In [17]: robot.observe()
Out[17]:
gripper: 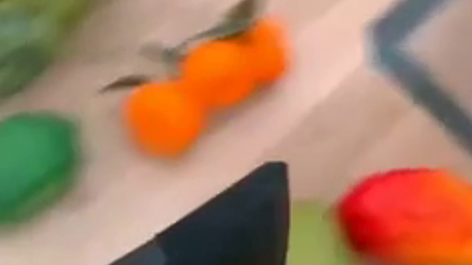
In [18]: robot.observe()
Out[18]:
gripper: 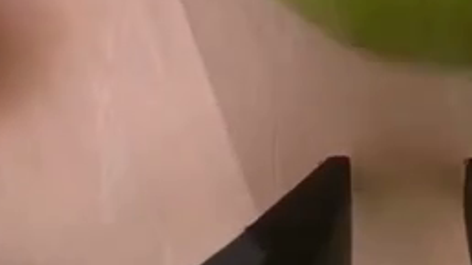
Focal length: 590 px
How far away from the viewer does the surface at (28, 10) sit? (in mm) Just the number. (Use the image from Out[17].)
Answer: 349
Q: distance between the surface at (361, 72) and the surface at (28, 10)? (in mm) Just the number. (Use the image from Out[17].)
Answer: 214
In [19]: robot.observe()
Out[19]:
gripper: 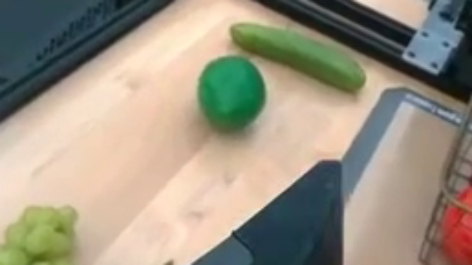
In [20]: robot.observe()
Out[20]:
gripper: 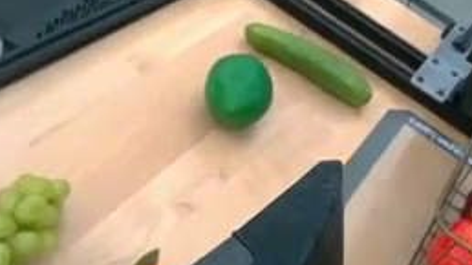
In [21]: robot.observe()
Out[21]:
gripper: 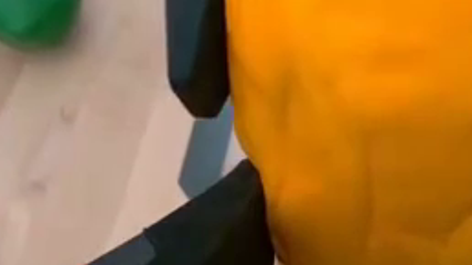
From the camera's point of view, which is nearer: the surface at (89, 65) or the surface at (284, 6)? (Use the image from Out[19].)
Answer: surface at (89, 65)
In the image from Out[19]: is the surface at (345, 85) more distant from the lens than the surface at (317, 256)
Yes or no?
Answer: Yes.
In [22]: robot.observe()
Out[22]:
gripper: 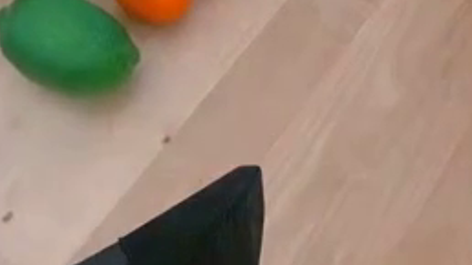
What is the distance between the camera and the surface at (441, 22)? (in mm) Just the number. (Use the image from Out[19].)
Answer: 757
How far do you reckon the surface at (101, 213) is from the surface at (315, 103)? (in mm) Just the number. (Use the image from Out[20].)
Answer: 265
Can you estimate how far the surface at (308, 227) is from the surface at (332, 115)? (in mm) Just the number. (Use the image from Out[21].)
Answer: 21
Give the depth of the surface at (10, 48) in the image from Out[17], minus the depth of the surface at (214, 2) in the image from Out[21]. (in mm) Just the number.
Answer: 249
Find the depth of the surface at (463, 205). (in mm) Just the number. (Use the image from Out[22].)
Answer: 346
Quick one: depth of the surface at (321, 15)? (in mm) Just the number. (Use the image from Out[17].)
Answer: 428
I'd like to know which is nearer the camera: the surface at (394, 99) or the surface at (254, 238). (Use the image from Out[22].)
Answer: surface at (254, 238)
